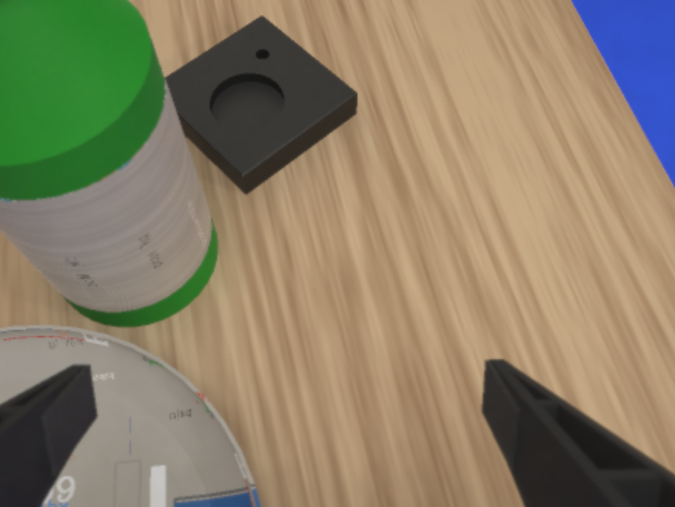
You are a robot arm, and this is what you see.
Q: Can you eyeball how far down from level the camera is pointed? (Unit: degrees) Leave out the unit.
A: 61
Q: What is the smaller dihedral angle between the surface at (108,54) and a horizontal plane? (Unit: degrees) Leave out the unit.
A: 56
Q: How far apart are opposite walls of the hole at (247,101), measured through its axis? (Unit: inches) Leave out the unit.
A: 1.2
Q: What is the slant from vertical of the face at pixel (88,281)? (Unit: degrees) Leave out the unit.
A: 0
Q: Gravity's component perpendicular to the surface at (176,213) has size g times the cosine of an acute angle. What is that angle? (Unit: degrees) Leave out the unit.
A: 90
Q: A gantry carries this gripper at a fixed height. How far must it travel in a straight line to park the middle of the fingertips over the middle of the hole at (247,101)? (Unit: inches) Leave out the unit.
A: 5.7
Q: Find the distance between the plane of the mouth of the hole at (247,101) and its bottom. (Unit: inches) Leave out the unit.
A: 0.2
